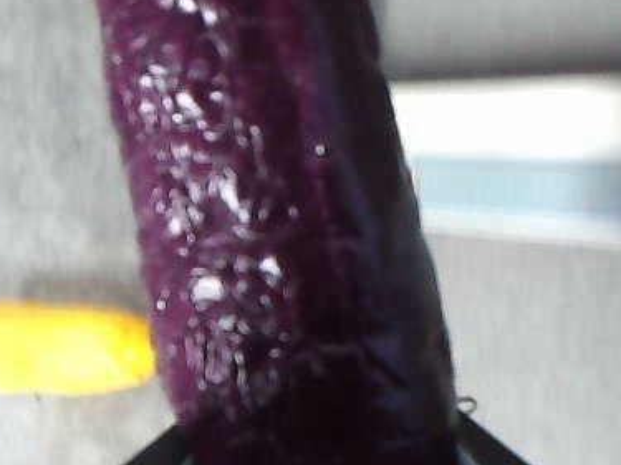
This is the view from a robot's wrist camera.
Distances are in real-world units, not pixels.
What distance is there between the spot at (x=580, y=396) and the spot at (x=502, y=345)? Answer in a sentence. It comes to 3.1 cm.
Is it the spot at (x=494, y=402) or the spot at (x=522, y=115) that's farther from the camera? Tell me briefly. The spot at (x=494, y=402), by depth.
The spot at (x=98, y=128) is how far from the camera? Answer in a sentence. Its depth is about 38.5 cm.
Estimate the distance from the camera to the spot at (x=525, y=379). Answer in a sentence. It's 25.7 cm away.
Compute the depth of the spot at (x=580, y=396) in camera coordinates. Answer in a sentence. It's about 24.6 cm away.
Tell me how far into the scene the spot at (x=322, y=108) sits, measured from the camera. Tell me briefly. Maybe 9.5 cm.
Depth to the spot at (x=502, y=345), please. Answer in a sentence. It's roughly 26.2 cm from the lens.
